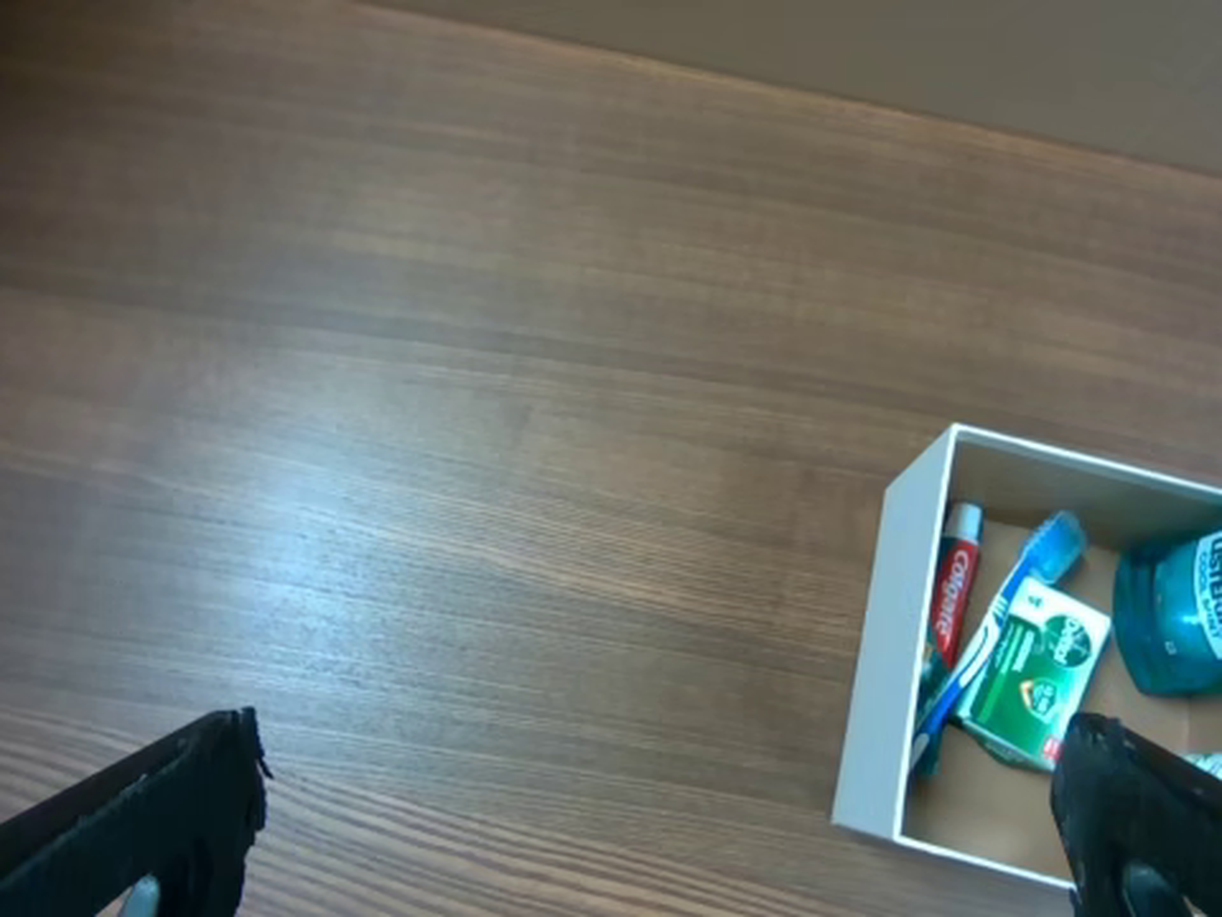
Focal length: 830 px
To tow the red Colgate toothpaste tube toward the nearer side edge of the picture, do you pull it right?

yes

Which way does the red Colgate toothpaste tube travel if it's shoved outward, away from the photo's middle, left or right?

right

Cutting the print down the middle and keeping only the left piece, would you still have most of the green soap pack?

no

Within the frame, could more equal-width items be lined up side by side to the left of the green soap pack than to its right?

yes

